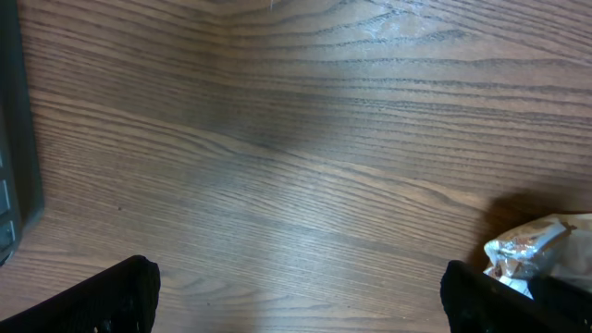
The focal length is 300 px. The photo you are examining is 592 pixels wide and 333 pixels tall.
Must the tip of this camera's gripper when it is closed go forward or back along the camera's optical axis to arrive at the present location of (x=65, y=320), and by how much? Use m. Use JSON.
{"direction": "back", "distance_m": 0.034}

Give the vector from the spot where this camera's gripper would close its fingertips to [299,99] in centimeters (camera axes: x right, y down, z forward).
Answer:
(0.2, -8.7, 14.3)

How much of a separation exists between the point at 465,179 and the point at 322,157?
12.8 centimetres

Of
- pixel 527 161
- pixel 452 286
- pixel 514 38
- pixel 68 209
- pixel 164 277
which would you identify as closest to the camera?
pixel 452 286

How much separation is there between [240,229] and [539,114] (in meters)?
0.27

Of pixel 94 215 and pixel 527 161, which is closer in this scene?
pixel 527 161

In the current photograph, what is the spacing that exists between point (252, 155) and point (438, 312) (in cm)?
26.7

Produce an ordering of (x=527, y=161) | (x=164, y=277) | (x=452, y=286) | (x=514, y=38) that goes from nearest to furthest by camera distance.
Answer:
(x=452, y=286) < (x=514, y=38) < (x=527, y=161) < (x=164, y=277)

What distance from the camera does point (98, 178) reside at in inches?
10.64

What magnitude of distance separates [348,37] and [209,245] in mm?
227

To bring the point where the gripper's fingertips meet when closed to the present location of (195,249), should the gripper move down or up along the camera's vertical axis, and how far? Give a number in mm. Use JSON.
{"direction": "down", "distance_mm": 49}

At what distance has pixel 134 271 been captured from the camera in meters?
0.09

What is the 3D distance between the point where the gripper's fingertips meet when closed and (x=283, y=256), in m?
0.21

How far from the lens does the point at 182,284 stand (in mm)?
320

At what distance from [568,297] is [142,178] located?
36.4cm

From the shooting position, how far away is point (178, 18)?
0.22 metres

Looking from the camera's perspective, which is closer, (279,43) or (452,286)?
(452,286)

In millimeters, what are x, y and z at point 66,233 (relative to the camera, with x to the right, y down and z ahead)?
(-231, 66, 296)

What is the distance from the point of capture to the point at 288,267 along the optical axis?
0.31 m

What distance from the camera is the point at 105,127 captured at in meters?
0.25

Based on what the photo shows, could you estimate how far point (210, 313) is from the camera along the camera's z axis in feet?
1.10

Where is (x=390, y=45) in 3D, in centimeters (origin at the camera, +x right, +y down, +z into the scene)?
(6.9, -8.9, 22.0)

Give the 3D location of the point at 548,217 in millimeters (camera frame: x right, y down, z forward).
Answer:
(230, 46, 271)

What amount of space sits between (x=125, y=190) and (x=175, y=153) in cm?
6.4

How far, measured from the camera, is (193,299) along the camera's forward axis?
0.33m

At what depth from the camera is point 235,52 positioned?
0.737 ft

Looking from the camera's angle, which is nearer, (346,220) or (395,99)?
(395,99)
